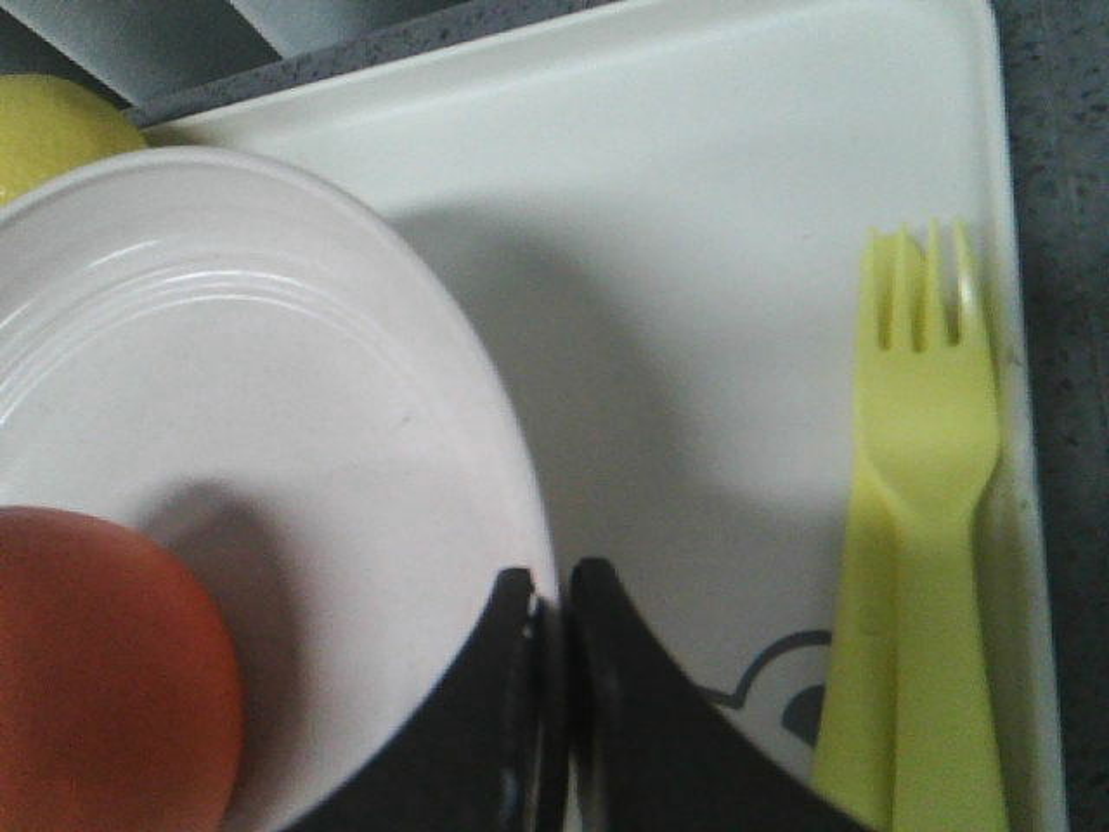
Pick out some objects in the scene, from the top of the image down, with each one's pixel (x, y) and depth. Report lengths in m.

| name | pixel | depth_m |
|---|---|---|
| yellow lemon | [49, 125] | 0.236 |
| white tray | [652, 219] | 0.206 |
| yellow plastic fork | [927, 399] | 0.158 |
| red tomato | [122, 689] | 0.126 |
| yellow plastic fork | [855, 744] | 0.147 |

